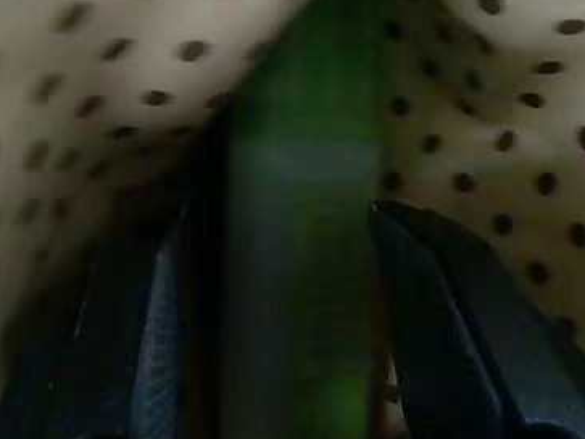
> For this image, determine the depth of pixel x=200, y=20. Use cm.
7.1
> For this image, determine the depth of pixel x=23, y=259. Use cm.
7.6
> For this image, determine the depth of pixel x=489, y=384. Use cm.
6.6
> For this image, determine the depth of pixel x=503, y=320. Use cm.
7.1
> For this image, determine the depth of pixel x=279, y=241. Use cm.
9.9
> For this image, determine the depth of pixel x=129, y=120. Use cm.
8.2
